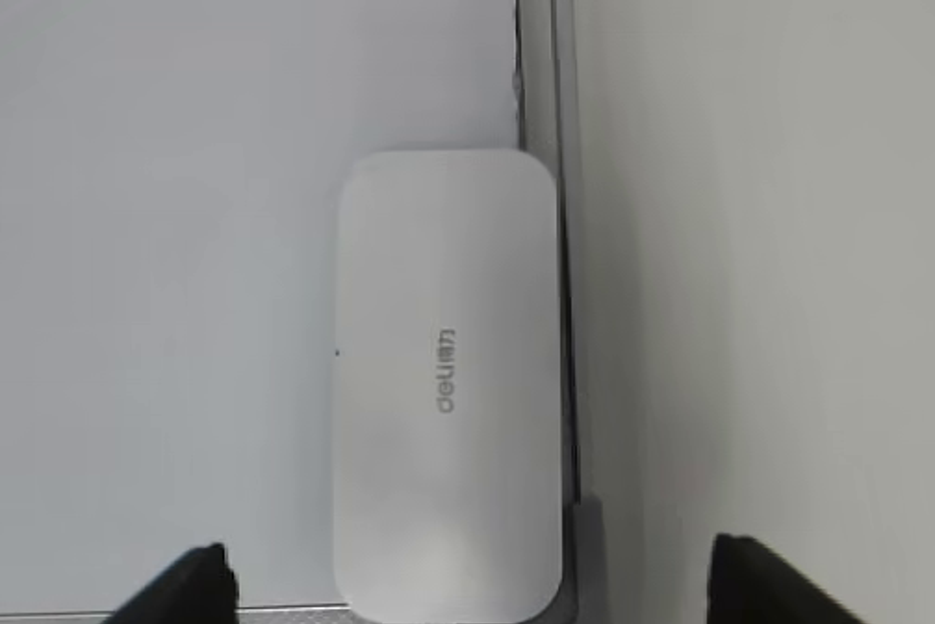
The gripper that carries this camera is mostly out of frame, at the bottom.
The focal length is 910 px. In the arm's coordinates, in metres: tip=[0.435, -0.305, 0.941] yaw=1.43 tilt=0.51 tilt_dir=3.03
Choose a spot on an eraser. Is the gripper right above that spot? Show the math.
Eraser: at (444, 381)
Where the gripper would land: (465, 545)
Error right in the image ≈ -0.006 m
Error up in the image ≈ 0.044 m
Image right, in the arm's axes = (cos(yaw), sin(yaw)) = (cos(1.43), sin(1.43)) = (0.140, 0.990)
Image up, in the arm's axes = (-sin(yaw), cos(yaw)) = (-0.990, 0.140)
Move = error right · image right + error up · image up = -0.006 · (0.140, 0.990) + 0.044 · (-0.990, 0.140) = (-0.044, 0.000) m
Goal = tip + move = (0.435, -0.305) + (-0.044, 0.000) = (0.391, -0.305) m
Distance to move = √((-0.044)² + 0.000²) = 0.044 m
Lined up (within 0.02 m)? 0.044 ≥ 0.02, so no
